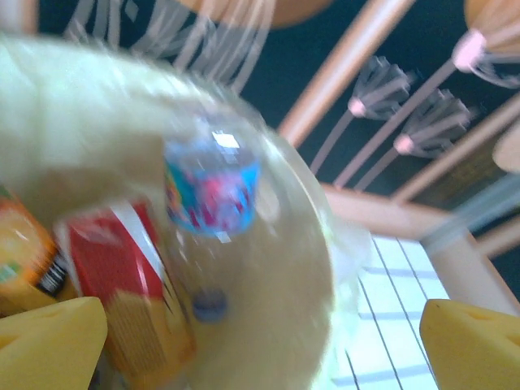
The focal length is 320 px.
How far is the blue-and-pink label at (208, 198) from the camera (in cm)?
23.2
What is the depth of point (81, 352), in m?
0.082
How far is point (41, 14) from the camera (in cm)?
30.2
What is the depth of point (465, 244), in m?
0.832
